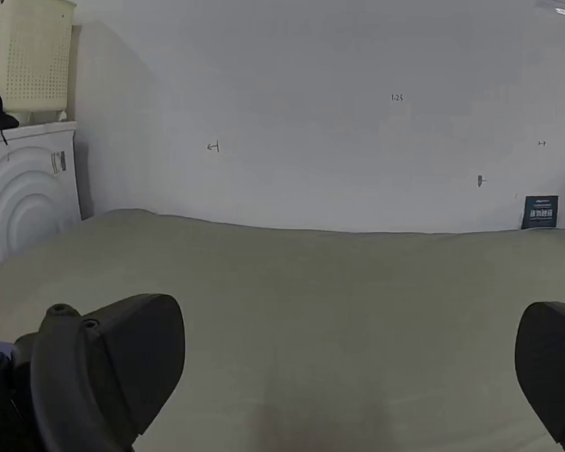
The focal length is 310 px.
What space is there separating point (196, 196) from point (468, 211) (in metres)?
1.018

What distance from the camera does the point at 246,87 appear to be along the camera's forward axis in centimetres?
100.7

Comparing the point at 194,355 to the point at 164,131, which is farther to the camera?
the point at 164,131

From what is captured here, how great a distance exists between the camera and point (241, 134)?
1.066m

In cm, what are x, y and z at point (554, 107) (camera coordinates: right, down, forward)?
(102.8, -41.0, 81.7)

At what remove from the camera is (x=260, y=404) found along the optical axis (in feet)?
1.357

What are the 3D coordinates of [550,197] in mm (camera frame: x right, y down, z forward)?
(1054, -61, 938)

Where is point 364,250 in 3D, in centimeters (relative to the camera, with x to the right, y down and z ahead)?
(23.8, 7.7, 90.8)

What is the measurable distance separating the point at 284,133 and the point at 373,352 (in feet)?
2.517

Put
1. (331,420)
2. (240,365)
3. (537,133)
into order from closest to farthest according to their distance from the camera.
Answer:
(331,420) < (240,365) < (537,133)

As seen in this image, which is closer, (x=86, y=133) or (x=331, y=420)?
(x=331, y=420)

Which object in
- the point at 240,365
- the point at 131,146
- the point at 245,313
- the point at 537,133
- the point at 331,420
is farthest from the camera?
the point at 131,146

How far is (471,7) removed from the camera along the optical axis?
0.760m

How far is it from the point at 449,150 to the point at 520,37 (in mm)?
534

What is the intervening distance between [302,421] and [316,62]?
0.976 metres

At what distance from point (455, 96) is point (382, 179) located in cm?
39.3

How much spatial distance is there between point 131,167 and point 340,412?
1157mm

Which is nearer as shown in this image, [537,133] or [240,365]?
[240,365]

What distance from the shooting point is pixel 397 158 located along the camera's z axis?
3.274ft

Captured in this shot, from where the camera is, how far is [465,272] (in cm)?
72.2

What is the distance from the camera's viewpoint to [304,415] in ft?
1.287

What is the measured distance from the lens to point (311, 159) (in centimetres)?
105.0

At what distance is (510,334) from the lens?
470 mm
